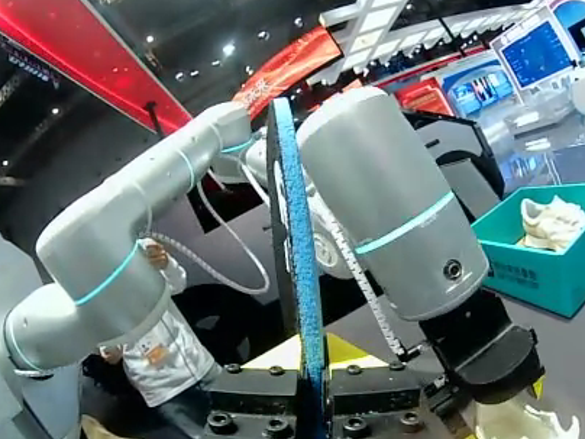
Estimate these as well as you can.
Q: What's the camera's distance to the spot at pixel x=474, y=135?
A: Around 2.74 m
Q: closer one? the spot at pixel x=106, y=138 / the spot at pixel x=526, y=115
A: The spot at pixel x=526, y=115
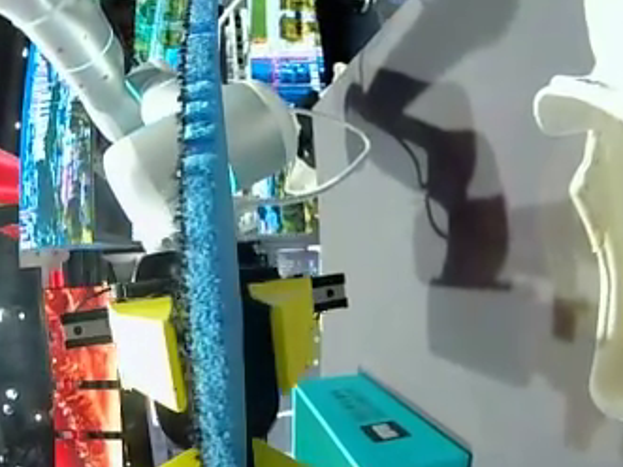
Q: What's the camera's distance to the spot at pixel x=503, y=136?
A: Around 0.38 m
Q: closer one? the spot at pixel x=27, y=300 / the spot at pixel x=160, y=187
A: The spot at pixel x=160, y=187
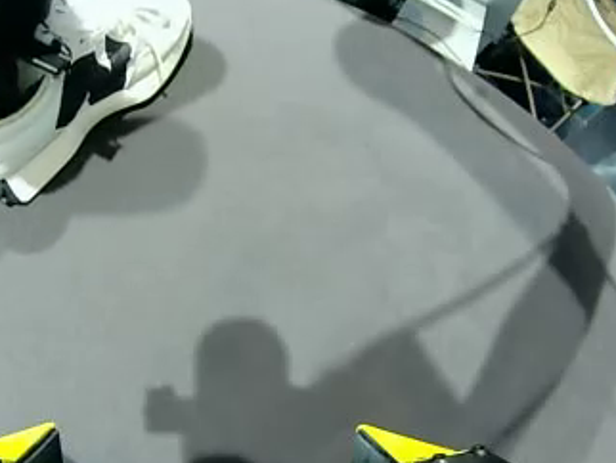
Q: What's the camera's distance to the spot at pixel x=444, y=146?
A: Around 0.43 m
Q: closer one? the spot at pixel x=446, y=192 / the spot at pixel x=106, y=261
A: The spot at pixel x=106, y=261
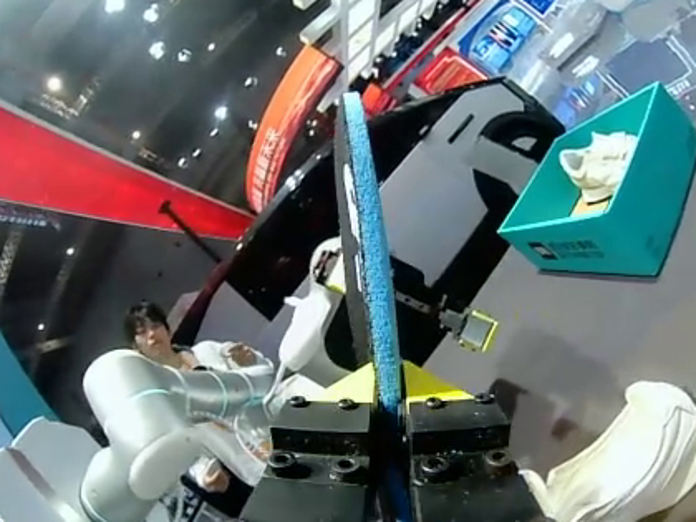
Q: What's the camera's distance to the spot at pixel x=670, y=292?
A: Around 0.31 m
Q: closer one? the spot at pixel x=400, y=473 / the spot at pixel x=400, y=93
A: The spot at pixel x=400, y=473
